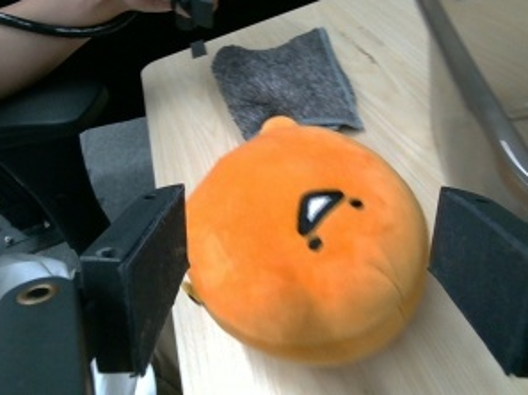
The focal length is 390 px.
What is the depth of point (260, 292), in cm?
17.2
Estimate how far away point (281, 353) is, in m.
0.177
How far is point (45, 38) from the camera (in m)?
0.406
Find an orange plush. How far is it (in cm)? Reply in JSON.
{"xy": [310, 237], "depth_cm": 16.7}
